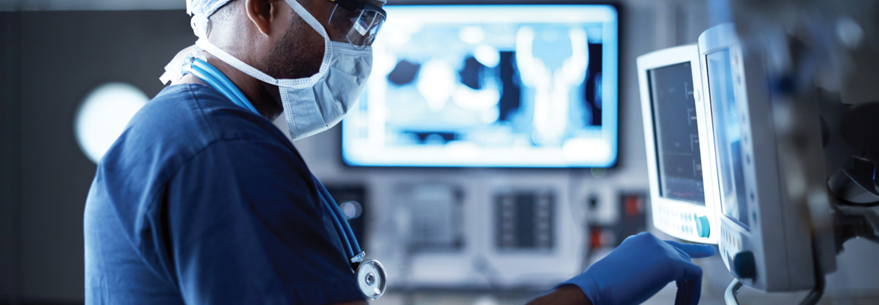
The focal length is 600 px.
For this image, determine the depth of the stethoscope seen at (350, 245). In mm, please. 722
